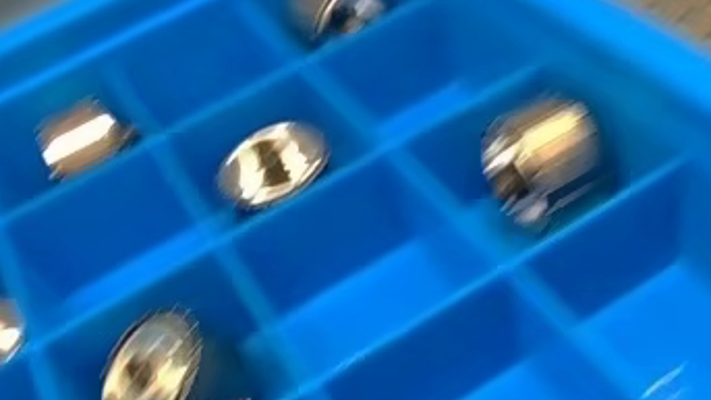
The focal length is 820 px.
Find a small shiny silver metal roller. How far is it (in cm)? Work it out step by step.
Pixel: (544, 148)
Edge pixels: (492, 191), (596, 126)
Size in pixels = sqrt((596 - 492)**2 + (191 - 126)**2) = 123 px
True size ~ 3.2 cm
Depth = focal length * true size / size in pixels = 820 * 3.2 / 123 = 21.3 cm
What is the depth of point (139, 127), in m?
0.267
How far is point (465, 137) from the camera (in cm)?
23.1
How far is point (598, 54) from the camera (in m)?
0.205
